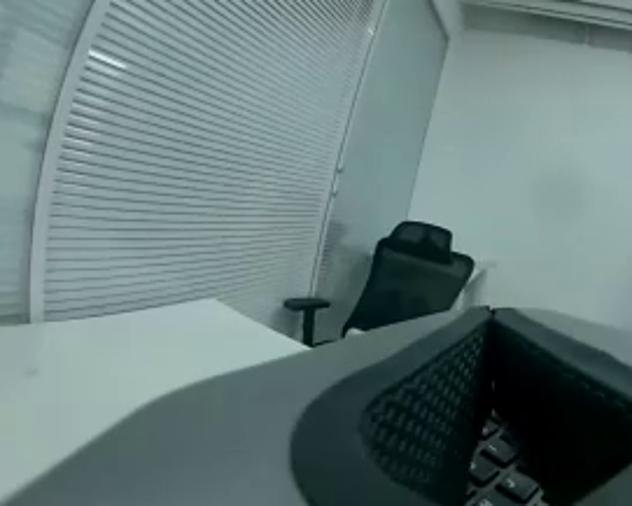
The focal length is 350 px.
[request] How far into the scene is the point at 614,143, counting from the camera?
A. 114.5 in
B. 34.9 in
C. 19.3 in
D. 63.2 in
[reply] D.
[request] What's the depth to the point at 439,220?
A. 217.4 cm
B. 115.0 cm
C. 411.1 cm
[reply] A.
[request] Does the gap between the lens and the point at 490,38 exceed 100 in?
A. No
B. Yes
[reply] A.
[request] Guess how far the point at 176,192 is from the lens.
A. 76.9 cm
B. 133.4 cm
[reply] A.
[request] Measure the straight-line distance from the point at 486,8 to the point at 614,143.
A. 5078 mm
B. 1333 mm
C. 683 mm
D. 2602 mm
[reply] B.
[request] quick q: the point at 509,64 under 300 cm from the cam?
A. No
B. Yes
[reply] B.
